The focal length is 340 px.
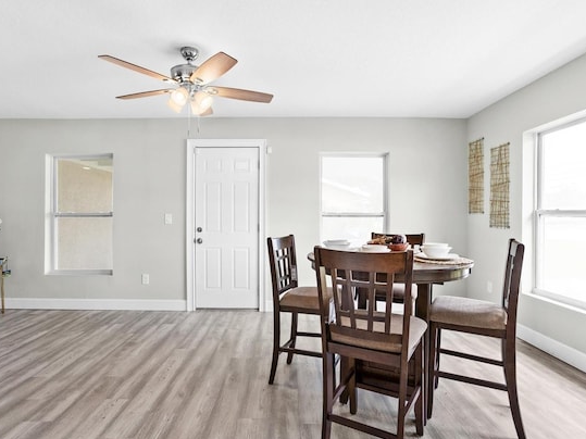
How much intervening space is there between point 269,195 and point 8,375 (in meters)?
2.89

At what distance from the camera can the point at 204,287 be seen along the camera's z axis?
4.26 meters

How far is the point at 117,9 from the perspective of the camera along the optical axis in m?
2.07

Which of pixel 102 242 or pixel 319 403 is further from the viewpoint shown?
pixel 102 242

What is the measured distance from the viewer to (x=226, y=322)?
3750 millimetres

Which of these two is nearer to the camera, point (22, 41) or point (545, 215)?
point (22, 41)

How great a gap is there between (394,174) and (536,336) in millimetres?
2233

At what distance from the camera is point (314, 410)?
2.00 m

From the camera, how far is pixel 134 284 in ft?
14.1

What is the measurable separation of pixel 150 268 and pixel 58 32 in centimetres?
275

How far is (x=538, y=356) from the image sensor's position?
2770 millimetres

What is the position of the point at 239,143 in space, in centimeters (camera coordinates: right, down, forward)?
(-67, -95, 425)

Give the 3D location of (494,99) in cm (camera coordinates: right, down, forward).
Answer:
(214, -128, 355)

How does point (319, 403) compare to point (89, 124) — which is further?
point (89, 124)

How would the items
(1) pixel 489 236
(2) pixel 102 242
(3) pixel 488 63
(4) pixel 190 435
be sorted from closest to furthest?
(4) pixel 190 435 → (3) pixel 488 63 → (1) pixel 489 236 → (2) pixel 102 242

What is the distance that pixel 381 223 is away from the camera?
4339 mm

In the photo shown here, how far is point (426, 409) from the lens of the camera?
1.89 meters

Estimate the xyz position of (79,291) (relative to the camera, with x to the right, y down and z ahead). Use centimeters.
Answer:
(-271, 92, 431)

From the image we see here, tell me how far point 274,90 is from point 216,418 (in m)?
2.83

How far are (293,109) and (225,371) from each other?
9.31ft

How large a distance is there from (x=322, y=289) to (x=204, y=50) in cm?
204

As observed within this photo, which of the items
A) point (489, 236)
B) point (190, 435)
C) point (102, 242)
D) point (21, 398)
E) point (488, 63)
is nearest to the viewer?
point (190, 435)

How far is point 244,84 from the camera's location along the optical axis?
124 inches
